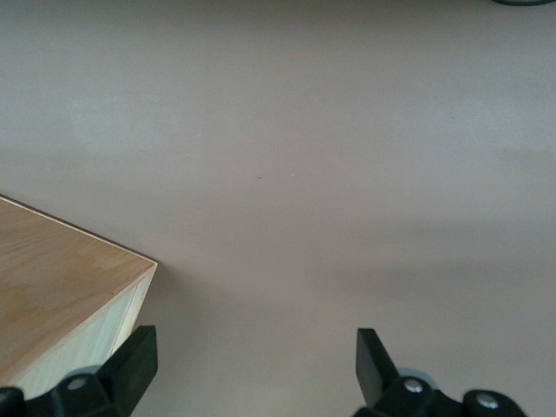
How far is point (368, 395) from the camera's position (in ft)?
0.398

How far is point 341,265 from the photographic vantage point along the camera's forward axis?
60.5cm

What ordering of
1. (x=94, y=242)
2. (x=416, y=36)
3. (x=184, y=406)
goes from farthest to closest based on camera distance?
(x=184, y=406)
(x=94, y=242)
(x=416, y=36)

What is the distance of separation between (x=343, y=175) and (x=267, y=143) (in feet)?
0.446

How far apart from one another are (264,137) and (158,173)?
0.187 meters

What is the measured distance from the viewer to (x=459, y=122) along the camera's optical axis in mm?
560

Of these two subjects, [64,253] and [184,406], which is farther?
[184,406]

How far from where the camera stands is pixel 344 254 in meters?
0.601

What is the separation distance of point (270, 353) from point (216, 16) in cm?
57.5

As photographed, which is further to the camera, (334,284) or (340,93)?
(334,284)

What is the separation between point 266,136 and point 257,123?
0.082 ft

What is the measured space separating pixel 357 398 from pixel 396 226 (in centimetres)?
33.7

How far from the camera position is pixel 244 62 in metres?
0.551

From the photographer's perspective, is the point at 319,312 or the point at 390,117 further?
the point at 319,312

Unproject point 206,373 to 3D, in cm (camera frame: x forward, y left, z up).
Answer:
(65.2, 13.1, -30.4)

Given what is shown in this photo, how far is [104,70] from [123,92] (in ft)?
0.141

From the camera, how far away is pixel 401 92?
0.552 meters

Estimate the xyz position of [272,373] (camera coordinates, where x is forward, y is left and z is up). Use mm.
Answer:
(647, 10, -303)

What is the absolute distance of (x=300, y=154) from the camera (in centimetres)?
57.5

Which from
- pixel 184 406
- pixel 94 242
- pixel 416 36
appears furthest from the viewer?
pixel 184 406

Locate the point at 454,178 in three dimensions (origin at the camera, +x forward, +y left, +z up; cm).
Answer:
(57.4, -29.1, 5.0)

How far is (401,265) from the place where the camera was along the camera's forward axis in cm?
60.0

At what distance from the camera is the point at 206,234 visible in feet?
1.984
